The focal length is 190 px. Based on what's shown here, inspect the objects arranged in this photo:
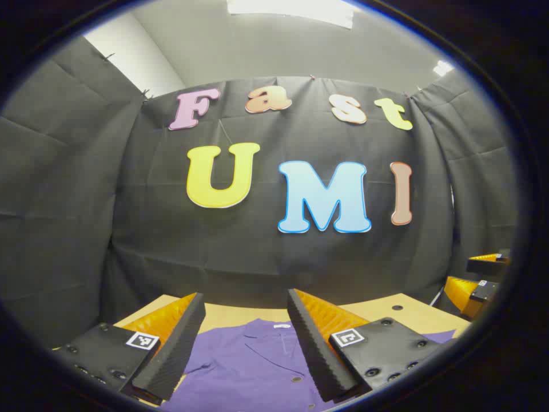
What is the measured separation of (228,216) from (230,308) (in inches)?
16.16

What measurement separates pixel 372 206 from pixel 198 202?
0.71 m

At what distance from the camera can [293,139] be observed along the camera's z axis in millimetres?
747

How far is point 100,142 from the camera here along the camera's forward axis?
1.966ft

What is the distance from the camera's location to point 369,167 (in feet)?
2.19

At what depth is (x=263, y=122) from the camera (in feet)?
2.59

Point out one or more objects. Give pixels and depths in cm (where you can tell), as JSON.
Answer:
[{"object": "purple collared garment", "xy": [251, 361]}, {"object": "black cloth wall", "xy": [245, 240], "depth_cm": 71.9}, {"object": "wooden table", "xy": [382, 309], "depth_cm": 43.8}]

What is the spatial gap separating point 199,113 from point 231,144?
0.29 m

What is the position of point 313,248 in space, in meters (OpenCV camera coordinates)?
(0.152, 0.178, 0.667)

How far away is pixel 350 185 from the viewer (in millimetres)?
666

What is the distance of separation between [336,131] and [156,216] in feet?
3.00

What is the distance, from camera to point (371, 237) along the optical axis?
64.7 cm

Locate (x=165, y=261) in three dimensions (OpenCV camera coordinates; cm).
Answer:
(-48.1, 28.8, 68.2)

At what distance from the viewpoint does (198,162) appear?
0.72 metres

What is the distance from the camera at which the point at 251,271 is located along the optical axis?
0.70m
